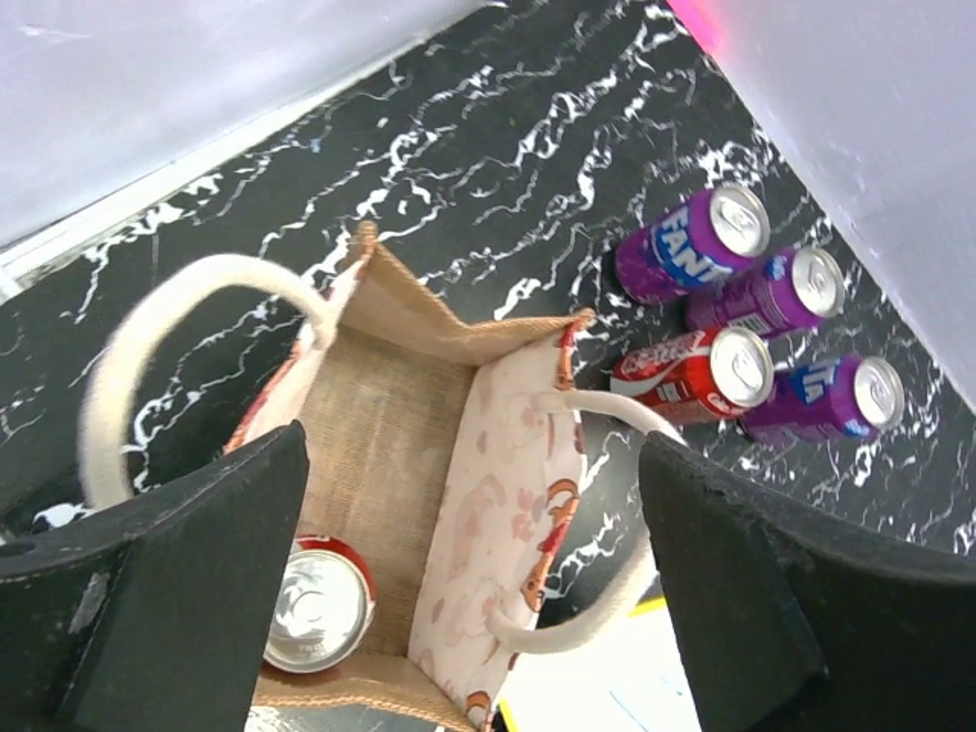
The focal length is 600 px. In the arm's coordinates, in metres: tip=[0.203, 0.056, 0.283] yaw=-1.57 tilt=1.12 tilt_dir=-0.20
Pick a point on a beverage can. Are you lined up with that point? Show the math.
Beverage can: pixel (327, 598)
Spot straight below the gripper: (323, 476)
Offset right in the image ≈ -0.010 m
Offset up in the image ≈ -0.059 m
Image right, in the arm's axes = (cos(yaw), sin(yaw)) = (cos(-1.57), sin(-1.57)) = (0.001, -1.000)
Image up, in the arm's axes = (-sin(yaw), cos(yaw)) = (1.000, 0.001)
Move = offset right * image right + offset up * image up = -0.010 * (0.001, -1.000) + (-0.059) * (1.000, 0.001) = (-0.059, 0.010) m
Goal = tip + move = (0.203, 0.056) + (-0.059, 0.010) = (0.144, 0.066) m
Length of the move = sqrt((-0.059)^2 + 0.010^2) = 0.060 m
Lined up (within 0.02 m)? 0.060 >= 0.02, so no
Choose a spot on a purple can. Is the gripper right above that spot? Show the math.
Purple can: pixel (712, 237)
Spot straight below the gripper: (323, 476)
Offset right in the image ≈ 0.237 m
Offset up in the image ≈ 0.162 m
Image right, in the arm's axes = (cos(yaw), sin(yaw)) = (cos(-1.57), sin(-1.57)) = (0.001, -1.000)
Image up, in the arm's axes = (-sin(yaw), cos(yaw)) = (1.000, 0.001)
Move = offset right * image right + offset up * image up = 0.237 * (0.001, -1.000) + 0.162 * (1.000, 0.001) = (0.162, -0.237) m
Goal = tip + move = (0.203, 0.056) + (0.162, -0.237) = (0.365, -0.181) m
Length of the move = sqrt(0.162^2 + (-0.237)^2) = 0.287 m
Lined up (within 0.02 m)? 0.287 >= 0.02, so no
